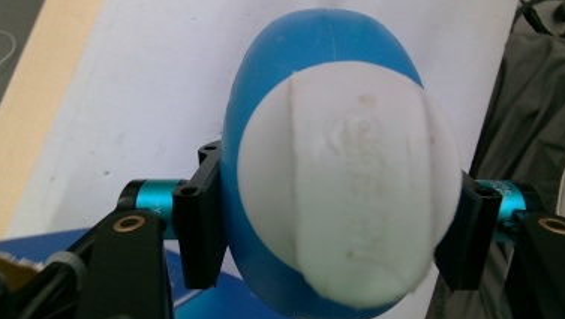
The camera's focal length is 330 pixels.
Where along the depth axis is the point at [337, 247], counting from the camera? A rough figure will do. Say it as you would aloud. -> six centimetres
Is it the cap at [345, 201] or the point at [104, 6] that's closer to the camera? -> the cap at [345, 201]
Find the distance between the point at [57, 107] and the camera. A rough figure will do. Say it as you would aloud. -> forty-two centimetres
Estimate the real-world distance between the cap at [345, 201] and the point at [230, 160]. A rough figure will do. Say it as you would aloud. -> four centimetres
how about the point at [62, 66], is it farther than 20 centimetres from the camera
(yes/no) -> yes
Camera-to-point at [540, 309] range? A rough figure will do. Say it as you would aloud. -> six centimetres
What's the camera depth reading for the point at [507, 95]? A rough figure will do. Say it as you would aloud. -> forty-two centimetres
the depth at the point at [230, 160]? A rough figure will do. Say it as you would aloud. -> eight centimetres
